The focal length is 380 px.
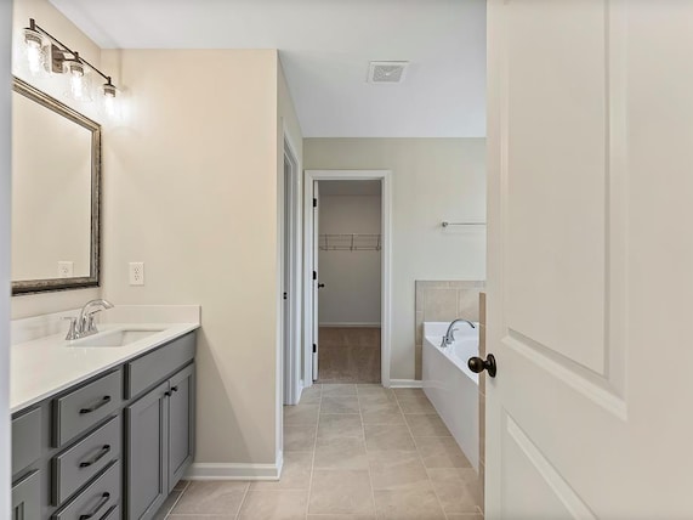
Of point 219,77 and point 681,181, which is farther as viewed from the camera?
point 219,77

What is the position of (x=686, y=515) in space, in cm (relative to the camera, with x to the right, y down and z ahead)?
(37, 28, 42)

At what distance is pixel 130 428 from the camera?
145cm

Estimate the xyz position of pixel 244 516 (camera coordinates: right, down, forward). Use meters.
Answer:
(-0.48, 1.21, 1.76)

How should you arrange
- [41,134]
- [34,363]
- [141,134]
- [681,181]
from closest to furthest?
[681,181]
[34,363]
[41,134]
[141,134]

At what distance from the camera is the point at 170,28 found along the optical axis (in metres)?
1.88

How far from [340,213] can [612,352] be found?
21.0 feet

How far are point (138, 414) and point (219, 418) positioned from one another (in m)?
0.62

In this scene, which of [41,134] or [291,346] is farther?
[291,346]

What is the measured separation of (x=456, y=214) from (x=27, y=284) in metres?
3.24

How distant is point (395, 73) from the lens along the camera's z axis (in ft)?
7.72

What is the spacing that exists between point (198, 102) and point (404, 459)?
2417 mm

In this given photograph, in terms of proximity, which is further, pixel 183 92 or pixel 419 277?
pixel 419 277

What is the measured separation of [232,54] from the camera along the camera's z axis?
2.08m

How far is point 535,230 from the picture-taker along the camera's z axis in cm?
74

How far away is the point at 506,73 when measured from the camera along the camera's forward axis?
89 cm

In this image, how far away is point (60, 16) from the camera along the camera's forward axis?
1.75m

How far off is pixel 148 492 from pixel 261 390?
2.21ft

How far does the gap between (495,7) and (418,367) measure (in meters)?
3.16

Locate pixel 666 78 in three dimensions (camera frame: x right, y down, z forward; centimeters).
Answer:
(38, -21, 45)

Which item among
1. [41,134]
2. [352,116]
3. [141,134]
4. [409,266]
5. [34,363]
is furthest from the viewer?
[409,266]

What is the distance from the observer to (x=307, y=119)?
316 centimetres

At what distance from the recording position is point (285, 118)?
8.15 feet
